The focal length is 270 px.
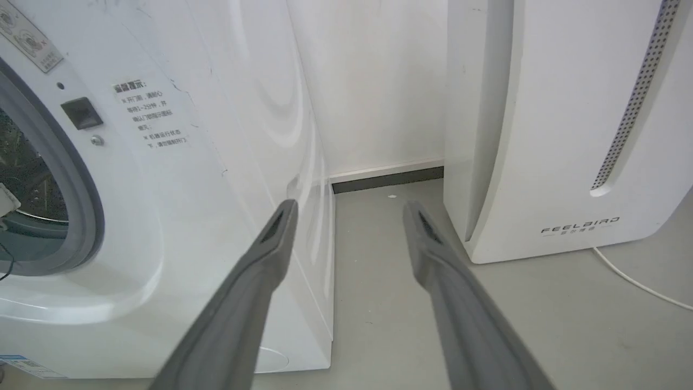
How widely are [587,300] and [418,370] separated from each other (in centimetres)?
33.6

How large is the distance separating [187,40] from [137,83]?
0.043m

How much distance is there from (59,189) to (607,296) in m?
0.804

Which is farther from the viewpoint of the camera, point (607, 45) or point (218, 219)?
point (607, 45)

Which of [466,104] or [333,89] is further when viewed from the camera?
[333,89]

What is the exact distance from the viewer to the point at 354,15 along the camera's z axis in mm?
576

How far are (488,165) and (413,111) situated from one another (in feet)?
1.026

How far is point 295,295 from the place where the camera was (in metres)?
0.319

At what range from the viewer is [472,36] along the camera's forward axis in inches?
14.39

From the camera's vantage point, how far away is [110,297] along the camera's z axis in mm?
339

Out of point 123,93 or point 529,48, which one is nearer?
point 123,93

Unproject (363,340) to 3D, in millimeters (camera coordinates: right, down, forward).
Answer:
(32, 275, 493)

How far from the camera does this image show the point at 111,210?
255 millimetres

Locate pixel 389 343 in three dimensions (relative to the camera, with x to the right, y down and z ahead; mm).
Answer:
(80, 275, 481)

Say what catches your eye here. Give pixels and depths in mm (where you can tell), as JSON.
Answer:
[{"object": "white cable", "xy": [638, 283]}, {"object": "white FEELBIRD appliance", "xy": [568, 135], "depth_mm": 360}, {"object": "washing machine", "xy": [217, 162], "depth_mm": 201}]

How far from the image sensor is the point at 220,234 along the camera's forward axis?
24.4 cm

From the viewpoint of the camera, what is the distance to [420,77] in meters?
0.649

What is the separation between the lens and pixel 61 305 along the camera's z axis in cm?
35.2
